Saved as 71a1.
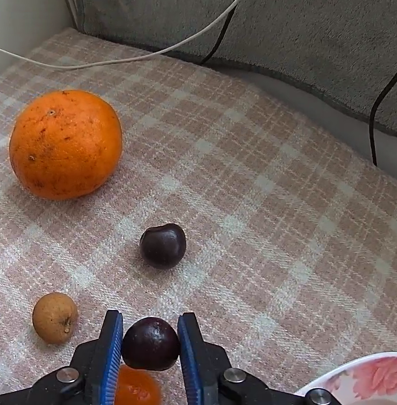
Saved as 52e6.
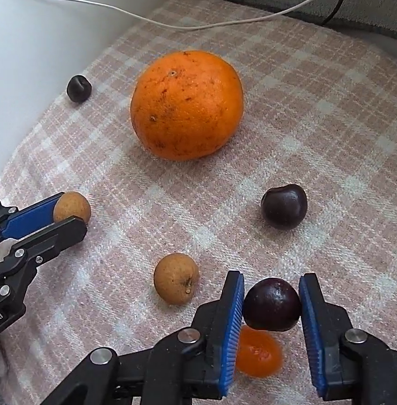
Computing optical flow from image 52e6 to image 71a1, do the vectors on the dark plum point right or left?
left

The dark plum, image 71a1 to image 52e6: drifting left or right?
right

